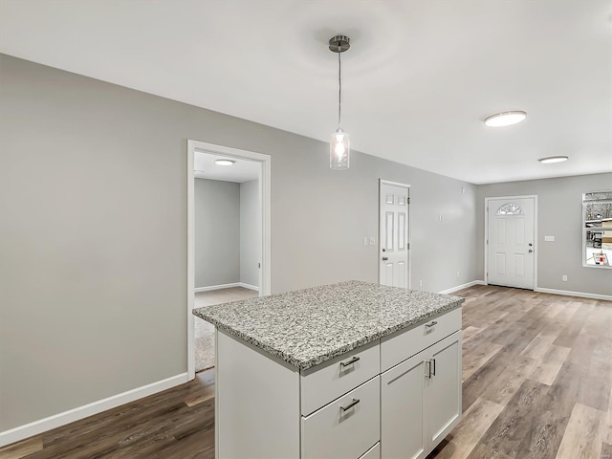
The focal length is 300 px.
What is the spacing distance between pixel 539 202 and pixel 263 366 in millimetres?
7455

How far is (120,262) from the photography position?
7.67 ft

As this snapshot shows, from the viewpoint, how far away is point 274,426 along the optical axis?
3.98ft

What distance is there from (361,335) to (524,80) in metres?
2.27

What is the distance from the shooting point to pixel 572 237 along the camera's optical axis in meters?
6.07

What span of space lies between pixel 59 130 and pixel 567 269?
834cm

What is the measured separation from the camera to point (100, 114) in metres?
2.26

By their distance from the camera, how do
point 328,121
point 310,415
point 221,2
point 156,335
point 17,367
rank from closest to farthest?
point 310,415
point 221,2
point 17,367
point 156,335
point 328,121

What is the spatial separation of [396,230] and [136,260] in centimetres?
385

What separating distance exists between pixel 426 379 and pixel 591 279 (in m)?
6.47

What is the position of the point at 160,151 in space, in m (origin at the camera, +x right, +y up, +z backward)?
(-1.24, 0.66, -2.53)

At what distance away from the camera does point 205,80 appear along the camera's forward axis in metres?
2.27

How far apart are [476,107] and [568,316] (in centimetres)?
409

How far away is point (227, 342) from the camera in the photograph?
1.52 m

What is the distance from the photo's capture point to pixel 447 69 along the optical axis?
2.07m

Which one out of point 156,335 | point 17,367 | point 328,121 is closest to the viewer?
point 17,367

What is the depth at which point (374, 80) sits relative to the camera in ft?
7.34

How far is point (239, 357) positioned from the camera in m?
1.43

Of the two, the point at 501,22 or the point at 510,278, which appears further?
the point at 510,278

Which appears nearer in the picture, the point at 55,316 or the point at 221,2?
the point at 221,2

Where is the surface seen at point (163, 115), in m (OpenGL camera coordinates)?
(-1.22, 0.98, -2.56)

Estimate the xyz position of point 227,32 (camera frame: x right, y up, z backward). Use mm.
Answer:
(-455, 1133, -1720)

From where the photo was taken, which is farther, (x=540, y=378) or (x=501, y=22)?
(x=540, y=378)
